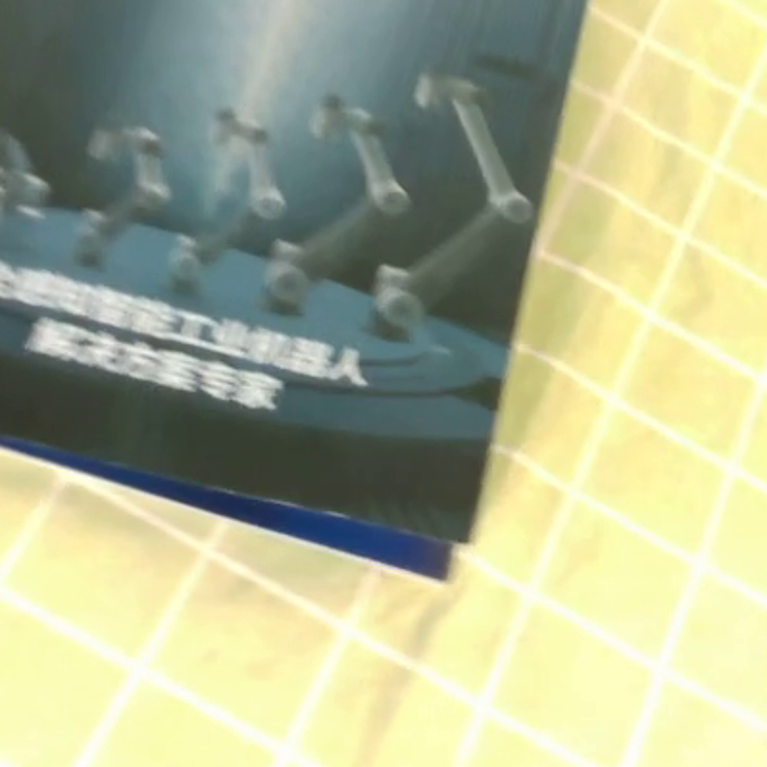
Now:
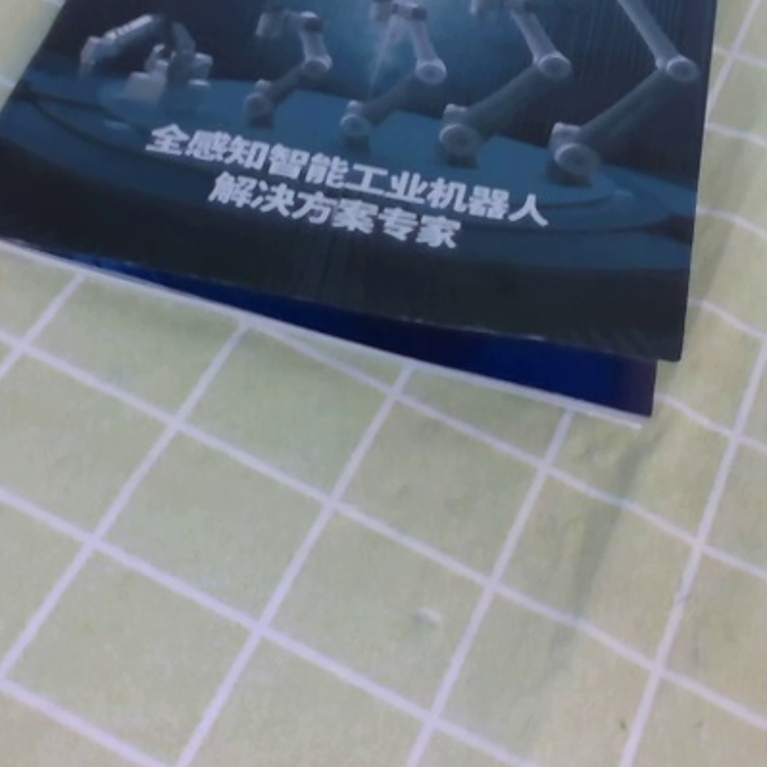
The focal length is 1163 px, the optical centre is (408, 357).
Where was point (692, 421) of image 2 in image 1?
[490, 578]
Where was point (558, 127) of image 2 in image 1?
[386, 271]
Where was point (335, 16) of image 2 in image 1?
[175, 135]
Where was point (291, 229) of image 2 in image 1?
[111, 384]
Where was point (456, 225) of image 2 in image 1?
[276, 384]
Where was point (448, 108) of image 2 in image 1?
[281, 246]
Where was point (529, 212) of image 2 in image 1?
[349, 370]
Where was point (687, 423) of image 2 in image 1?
[485, 580]
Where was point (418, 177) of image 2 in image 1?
[242, 327]
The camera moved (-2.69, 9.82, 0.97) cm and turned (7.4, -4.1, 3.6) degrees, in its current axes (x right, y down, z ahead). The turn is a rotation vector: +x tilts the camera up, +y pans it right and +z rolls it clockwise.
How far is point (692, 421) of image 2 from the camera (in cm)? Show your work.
Same point in image 1: (490, 578)
Lens distortion: small
Without the rotation = (490, 578) rotated by (-7.4, 4.1, -3.6) degrees = (598, 732)
Parallax in y = 732 − 421 = 311 px
Pixels from centre = 732 − 357 = 375 px
Depth = (focal length × move down − pixels from centre × move ahead) ÷ parallax = (1163 × 9.82 − 375 × 0.97) ÷ 311 = (11420.66 − 363.75) ÷ 311 = 11056.91 ÷ 311 = 35.6 cm
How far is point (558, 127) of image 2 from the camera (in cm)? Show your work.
Same point in image 1: (386, 271)
Lens distortion: small
Without the rotation = (386, 271) rotated by (-7.4, 4.1, -3.6) degrees = (469, 420)
Parallax in y = 420 − 127 = 293 px
Pixels from centre = 420 − 357 = 63 px
Depth = (focal length × move down − pixels from centre × move ahead) ÷ parallax = (1163 × 9.82 − 63 × 0.97) ÷ 293 = (11420.66 − 61.11) ÷ 293 = 11359.55 ÷ 293 = 38.8 cm
